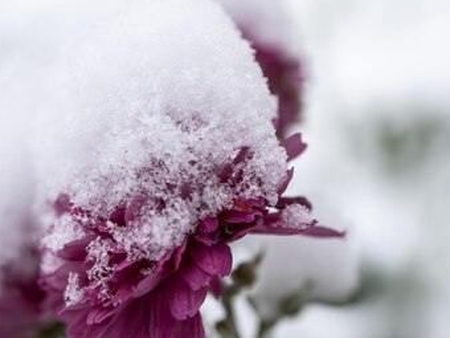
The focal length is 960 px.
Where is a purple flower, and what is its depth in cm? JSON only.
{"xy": [163, 280], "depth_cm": 18.3}
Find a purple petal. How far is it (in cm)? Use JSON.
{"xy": [127, 337], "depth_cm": 18.2}
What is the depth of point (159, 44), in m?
0.192
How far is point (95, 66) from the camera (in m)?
0.195
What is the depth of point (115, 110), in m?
0.190
